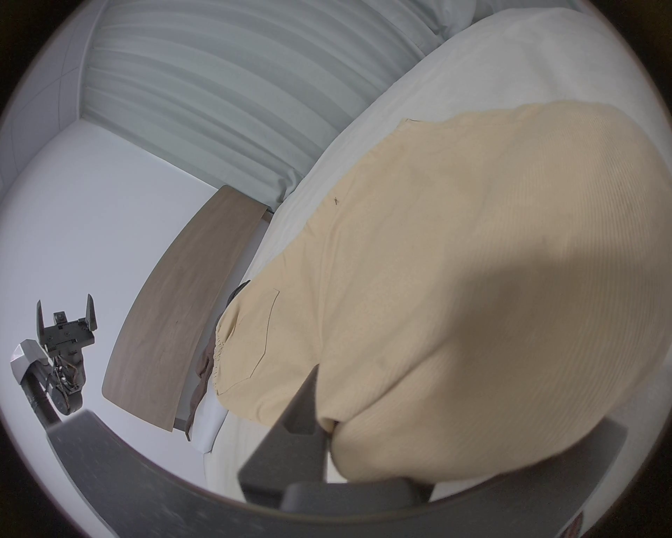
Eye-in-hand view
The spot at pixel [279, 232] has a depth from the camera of 65 centimetres.
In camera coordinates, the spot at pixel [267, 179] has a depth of 113 centimetres.
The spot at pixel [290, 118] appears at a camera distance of 82 centimetres.
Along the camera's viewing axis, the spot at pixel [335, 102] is 73 centimetres out.
